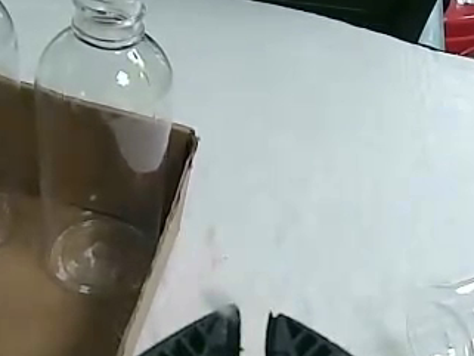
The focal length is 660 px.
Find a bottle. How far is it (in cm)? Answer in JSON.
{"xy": [102, 73], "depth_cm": 19.7}
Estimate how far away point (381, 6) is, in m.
0.652
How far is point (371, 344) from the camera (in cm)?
26.3
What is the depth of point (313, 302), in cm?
27.0
